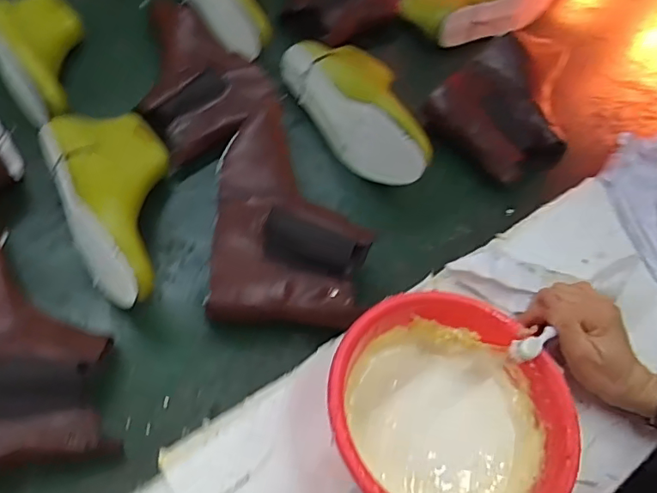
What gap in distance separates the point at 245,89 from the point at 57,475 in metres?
0.48

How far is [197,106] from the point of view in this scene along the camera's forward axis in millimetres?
635

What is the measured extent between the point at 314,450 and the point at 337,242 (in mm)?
206

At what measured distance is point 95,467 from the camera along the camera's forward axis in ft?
1.40

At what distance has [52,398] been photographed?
428 mm

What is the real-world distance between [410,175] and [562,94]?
329 millimetres

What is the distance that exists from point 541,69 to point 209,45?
48.5 cm

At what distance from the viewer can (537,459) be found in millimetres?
421

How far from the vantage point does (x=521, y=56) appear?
755mm

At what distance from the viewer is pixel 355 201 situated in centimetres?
64.0

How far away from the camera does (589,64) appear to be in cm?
85.6

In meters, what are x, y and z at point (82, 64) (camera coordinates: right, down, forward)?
(-0.412, -0.304, 0.844)

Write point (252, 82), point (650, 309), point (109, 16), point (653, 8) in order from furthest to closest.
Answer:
point (653, 8)
point (109, 16)
point (252, 82)
point (650, 309)

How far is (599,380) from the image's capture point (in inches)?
18.53

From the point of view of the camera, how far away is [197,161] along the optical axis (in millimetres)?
629

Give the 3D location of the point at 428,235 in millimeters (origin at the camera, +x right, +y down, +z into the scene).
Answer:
(117, -13, 626)

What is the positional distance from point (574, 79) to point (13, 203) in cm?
80.5

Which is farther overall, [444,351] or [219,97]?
[219,97]

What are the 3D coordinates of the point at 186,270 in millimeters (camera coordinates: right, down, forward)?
(-155, 26, 553)

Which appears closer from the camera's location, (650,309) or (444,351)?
(444,351)

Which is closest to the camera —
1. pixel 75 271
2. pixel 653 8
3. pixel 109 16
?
pixel 75 271

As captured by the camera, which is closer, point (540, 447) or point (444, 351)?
point (540, 447)

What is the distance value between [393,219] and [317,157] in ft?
0.41
